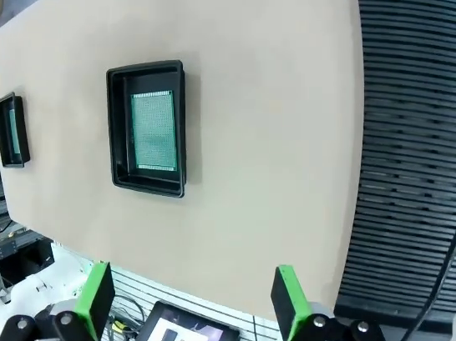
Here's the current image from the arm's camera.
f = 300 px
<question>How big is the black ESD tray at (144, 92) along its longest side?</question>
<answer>roughly 19.1 centimetres</answer>
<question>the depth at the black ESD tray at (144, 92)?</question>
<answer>roughly 43.8 centimetres</answer>
